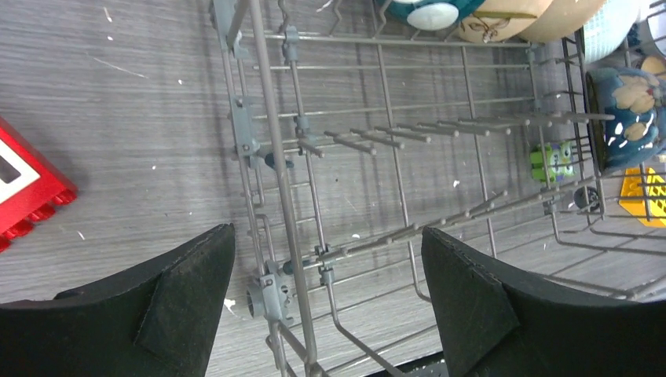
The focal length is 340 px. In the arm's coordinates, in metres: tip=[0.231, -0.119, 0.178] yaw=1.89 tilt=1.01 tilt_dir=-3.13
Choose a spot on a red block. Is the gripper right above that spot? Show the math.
Red block: pixel (35, 188)
Where the gripper would land: (247, 222)
Gap right in the picture: about -0.139 m
Gap up in the picture: about 0.023 m
Picture right, in the arm's axes = (cos(yaw), sin(yaw)) = (cos(1.89), sin(1.89)) = (-0.314, 0.949)
Picture up, in the arm's axes = (-sin(yaw), cos(yaw)) = (-0.949, -0.314)
Move = gap right * picture right + gap up * picture up = -0.139 * (-0.314, 0.949) + 0.023 * (-0.949, -0.314) = (0.022, -0.139) m
Goal = tip + move = (0.231, -0.119) + (0.022, -0.139) = (0.253, -0.258) m
Length of the move = sqrt(0.022^2 + (-0.139)^2) = 0.141 m
Lined up (within 0.02 m)? 0.141 >= 0.02, so no
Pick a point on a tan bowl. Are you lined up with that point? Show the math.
Tan bowl: pixel (558, 19)
Where the gripper would land: (247, 222)
Gap right in the picture: about 0.285 m
Gap up in the picture: about 0.206 m
Picture right, in the arm's axes = (cos(yaw), sin(yaw)) = (cos(1.89), sin(1.89)) = (-0.314, 0.949)
Picture up, in the arm's axes = (-sin(yaw), cos(yaw)) = (-0.949, -0.314)
Move = gap right * picture right + gap up * picture up = 0.285 * (-0.314, 0.949) + 0.206 * (-0.949, -0.314) = (-0.285, 0.206) m
Goal = tip + move = (0.231, -0.119) + (-0.285, 0.206) = (-0.054, 0.087) m
Length of the move = sqrt((-0.285)^2 + 0.206^2) = 0.352 m
Lined up (within 0.02 m)? 0.352 >= 0.02, so no
